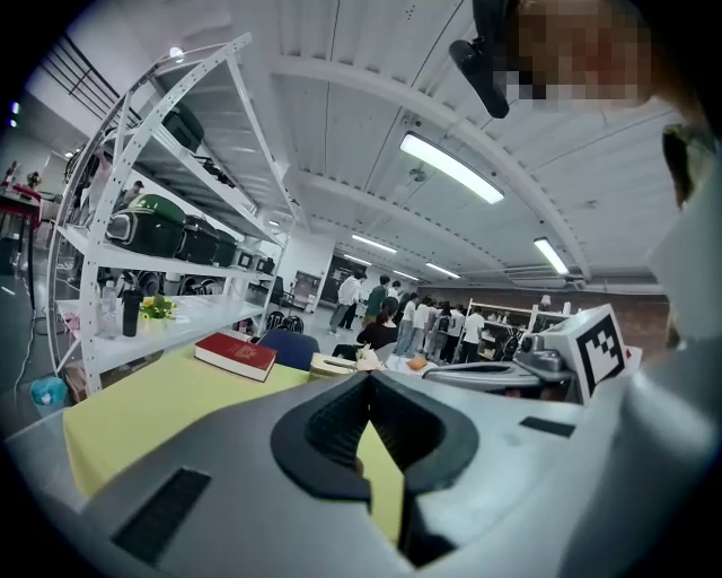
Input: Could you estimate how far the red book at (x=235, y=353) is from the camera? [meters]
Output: 0.49
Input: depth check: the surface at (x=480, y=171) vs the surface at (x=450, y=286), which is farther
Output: surface at (x=450, y=286)
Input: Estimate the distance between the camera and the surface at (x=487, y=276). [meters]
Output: 4.13
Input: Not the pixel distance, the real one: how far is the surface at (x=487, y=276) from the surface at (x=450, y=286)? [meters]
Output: 1.33
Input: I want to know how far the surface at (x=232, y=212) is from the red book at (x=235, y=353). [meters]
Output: 1.06
